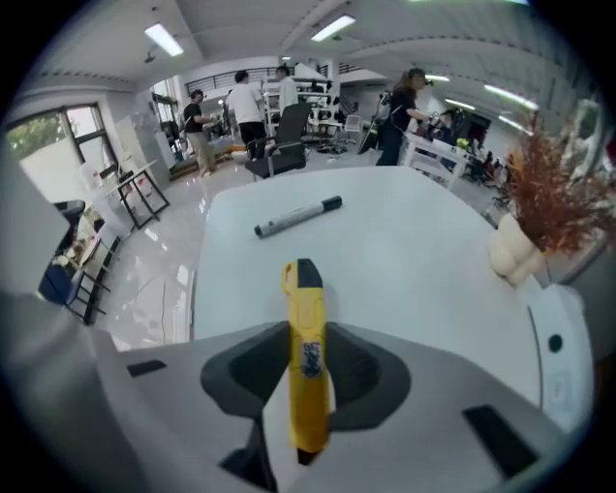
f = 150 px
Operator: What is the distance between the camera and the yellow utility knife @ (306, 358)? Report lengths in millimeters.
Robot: roughly 92 millimeters
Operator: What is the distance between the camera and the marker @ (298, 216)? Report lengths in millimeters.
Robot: roughly 204 millimeters
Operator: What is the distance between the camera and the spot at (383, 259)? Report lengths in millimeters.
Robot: roughly 163 millimeters
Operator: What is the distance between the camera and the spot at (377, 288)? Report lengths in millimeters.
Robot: roughly 139 millimeters
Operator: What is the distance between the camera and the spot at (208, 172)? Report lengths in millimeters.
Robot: roughly 2524 millimeters
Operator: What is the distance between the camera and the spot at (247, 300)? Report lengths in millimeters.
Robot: roughly 136 millimeters
